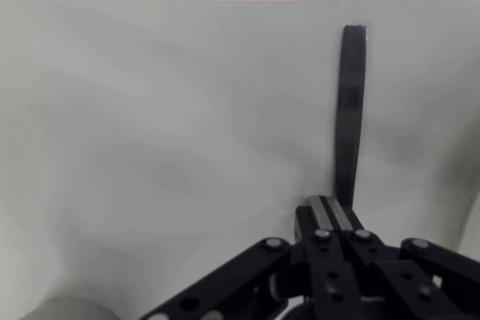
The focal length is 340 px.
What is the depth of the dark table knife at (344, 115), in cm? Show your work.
Physical span: about 1.2 cm
Edges: (335, 115), (361, 117)
Span in the image = sqrt((361 - 335)^2 + (117 - 115)^2) = 26 px
Depth = focal length * physical span / span in the image = 340 * 1.2 / 26 = 15.7 cm
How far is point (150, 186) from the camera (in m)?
0.17
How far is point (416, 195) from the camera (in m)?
0.17
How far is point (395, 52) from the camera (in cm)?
15.0
